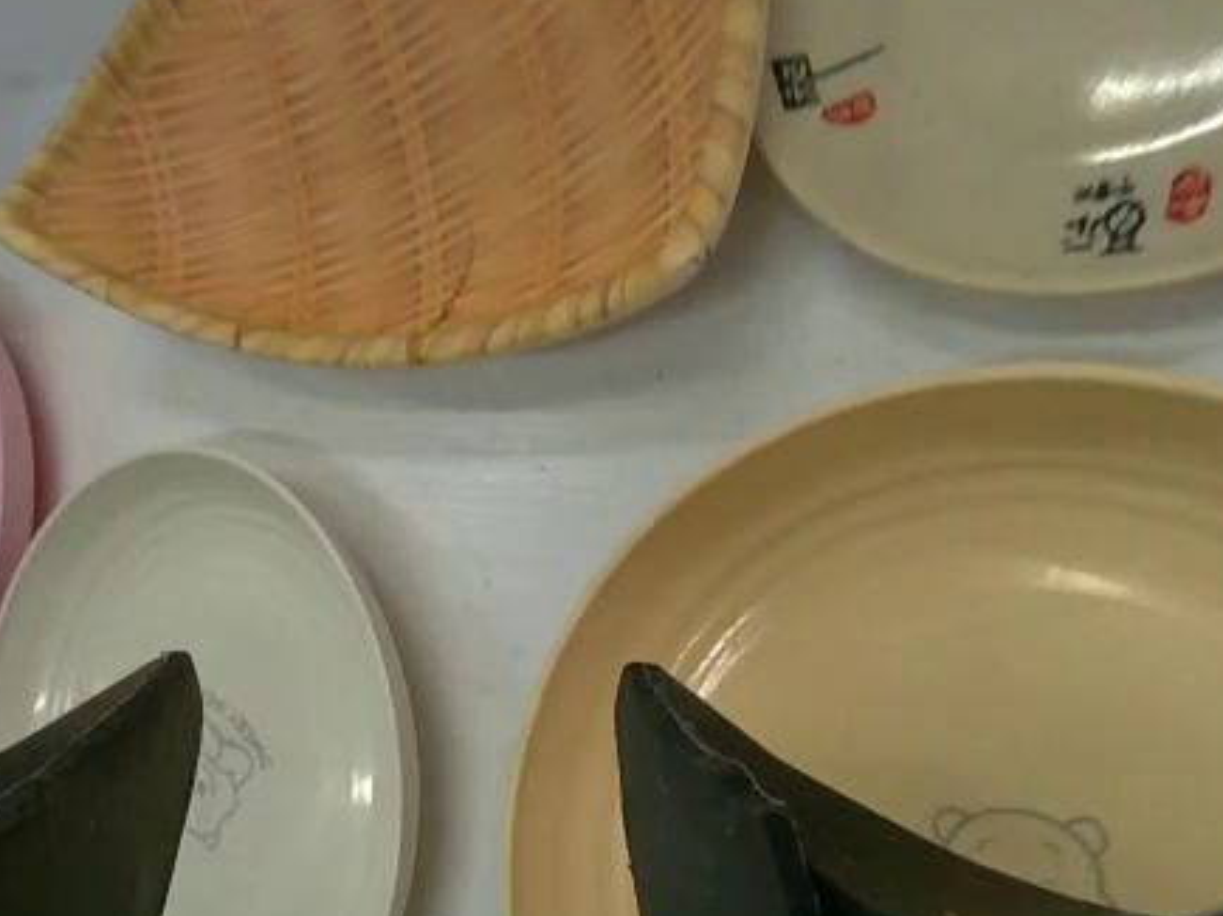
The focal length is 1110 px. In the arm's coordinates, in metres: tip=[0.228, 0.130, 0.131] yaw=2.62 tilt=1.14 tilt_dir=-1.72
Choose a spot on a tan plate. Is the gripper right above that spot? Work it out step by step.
Tan plate: pixel (1029, 604)
Going straight down, the gripper lands at: (758, 696)
Error right in the image ~ 0.055 m
Error up in the image ~ 0.017 m
Image right, in the arm's axes = (cos(yaw), sin(yaw)) = (cos(2.62), sin(2.62)) = (-0.867, 0.498)
Image up, in the arm's axes = (-sin(yaw), cos(yaw)) = (-0.498, -0.867)
Move = error right * image right + error up * image up = 0.055 * (-0.867, 0.498) + 0.017 * (-0.498, -0.867) = (-0.056, 0.013) m
Goal = tip + move = (0.228, 0.130) + (-0.056, 0.013) = (0.172, 0.143) m
Length of the move = sqrt((-0.056)**2 + 0.013**2) = 0.057 m
Lined up (within 0.02 m)? 0.057 >= 0.02, so no
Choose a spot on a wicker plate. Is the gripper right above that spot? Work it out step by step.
Wicker plate: pixel (398, 119)
Going straight down, the gripper lands at: (758, 696)
Error right in the image ~ -0.097 m
Error up in the image ~ 0.160 m
Image right, in the arm's axes = (cos(yaw), sin(yaw)) = (cos(2.62), sin(2.62)) = (-0.867, 0.498)
Image up, in the arm's axes = (-sin(yaw), cos(yaw)) = (-0.498, -0.867)
Move = error right * image right + error up * image up = -0.097 * (-0.867, 0.498) + 0.160 * (-0.498, -0.867) = (0.004, -0.187) m
Goal = tip + move = (0.228, 0.130) + (0.004, -0.187) = (0.232, -0.057) m
Length of the move = sqrt(0.004**2 + (-0.187)**2) = 0.187 m
Lined up (within 0.02 m)? 0.187 >= 0.02, so no
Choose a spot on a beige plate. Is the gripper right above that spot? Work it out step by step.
Beige plate: pixel (1100, 105)
Going straight down, the gripper lands at: (758, 696)
Error right in the image ~ 0.073 m
Error up in the image ~ 0.110 m
Image right, in the arm's axes = (cos(yaw), sin(yaw)) = (cos(2.62), sin(2.62)) = (-0.867, 0.498)
Image up, in the arm's axes = (-sin(yaw), cos(yaw)) = (-0.498, -0.867)
Move = error right * image right + error up * image up = 0.073 * (-0.867, 0.498) + 0.110 * (-0.498, -0.867) = (-0.118, -0.059) m
Goal = tip + move = (0.228, 0.130) + (-0.118, -0.059) = (0.110, 0.071) m
Length of the move = sqrt((-0.118)**2 + (-0.059)**2) = 0.132 m
Lined up (within 0.02 m)? 0.132 >= 0.02, so no
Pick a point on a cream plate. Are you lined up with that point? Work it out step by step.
Cream plate: pixel (190, 551)
Going straight down, the gripper lands at: (758, 696)
Error right in the image ~ -0.189 m
Error up in the image ~ 0.046 m
Image right, in the arm's axes = (cos(yaw), sin(yaw)) = (cos(2.62), sin(2.62)) = (-0.867, 0.498)
Image up, in the arm's axes = (-sin(yaw), cos(yaw)) = (-0.498, -0.867)
Move = error right * image right + error up * image up = -0.189 * (-0.867, 0.498) + 0.046 * (-0.498, -0.867) = (0.141, -0.134) m
Goal = tip + move = (0.228, 0.130) + (0.141, -0.134) = (0.369, -0.004) m
Length of the move = sqrt(0.141**2 + (-0.134)**2) = 0.195 m
Lined up (within 0.02 m)? 0.195 >= 0.02, so no
